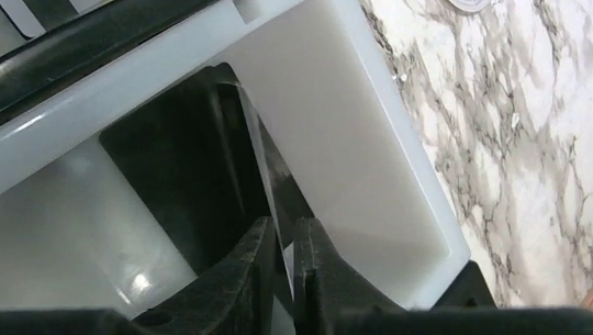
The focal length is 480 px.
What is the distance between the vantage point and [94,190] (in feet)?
0.577

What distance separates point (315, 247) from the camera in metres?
0.112

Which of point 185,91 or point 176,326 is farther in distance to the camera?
point 185,91

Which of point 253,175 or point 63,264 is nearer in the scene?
point 63,264

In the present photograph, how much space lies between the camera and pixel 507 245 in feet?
1.056

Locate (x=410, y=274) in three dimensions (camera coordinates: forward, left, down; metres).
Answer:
(0.167, -0.040, 0.038)

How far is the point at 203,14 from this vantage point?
0.114m

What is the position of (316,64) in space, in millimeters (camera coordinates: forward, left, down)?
(153, -7, -33)

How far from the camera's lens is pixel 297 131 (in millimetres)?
188

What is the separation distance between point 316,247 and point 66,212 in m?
0.105

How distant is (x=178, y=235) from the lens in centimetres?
19.2

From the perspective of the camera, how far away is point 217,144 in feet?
0.645

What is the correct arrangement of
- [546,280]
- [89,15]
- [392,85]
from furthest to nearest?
[546,280], [392,85], [89,15]

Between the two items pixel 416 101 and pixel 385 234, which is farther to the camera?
pixel 416 101

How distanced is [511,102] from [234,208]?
0.216 metres

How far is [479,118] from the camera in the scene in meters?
0.299

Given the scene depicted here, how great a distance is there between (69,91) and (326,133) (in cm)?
9.4

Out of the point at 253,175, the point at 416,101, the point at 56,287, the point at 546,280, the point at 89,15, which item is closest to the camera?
the point at 89,15

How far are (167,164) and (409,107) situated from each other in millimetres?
141

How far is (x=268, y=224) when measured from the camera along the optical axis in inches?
5.30

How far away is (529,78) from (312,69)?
23.7cm

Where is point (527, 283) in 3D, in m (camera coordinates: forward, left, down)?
(0.337, -0.167, 0.084)

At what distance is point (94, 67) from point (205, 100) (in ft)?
0.299
